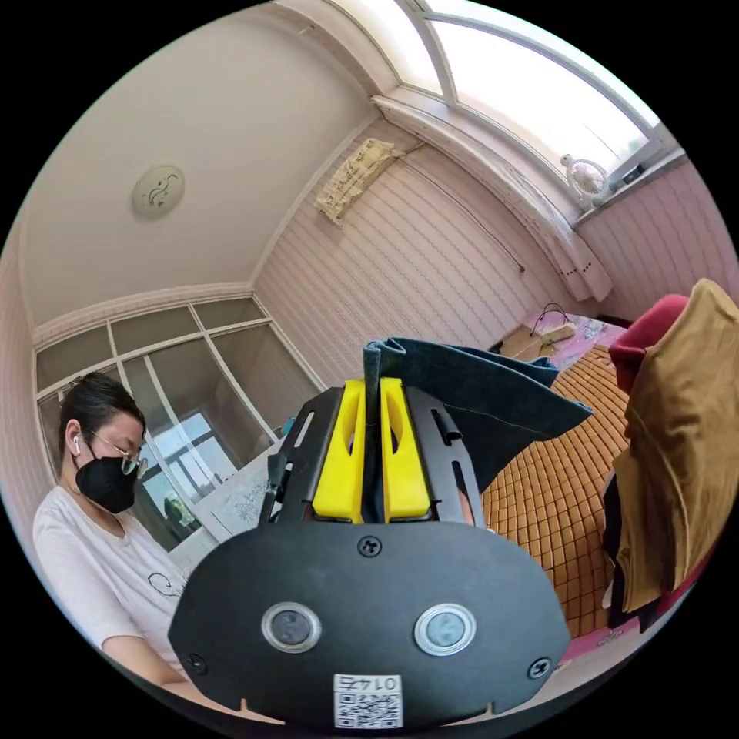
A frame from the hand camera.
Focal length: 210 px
Checking: how far is the surface at column 533, row 452 from my camera right now (millimetres)?
Answer: 407 mm.
Along the viewing direction, how far away is the surface at column 514, row 499 (millimetres)?
Answer: 342 mm.
The surface at column 533, row 452 from the surface at column 514, row 499, distance (millimetres)?
Answer: 133 mm.
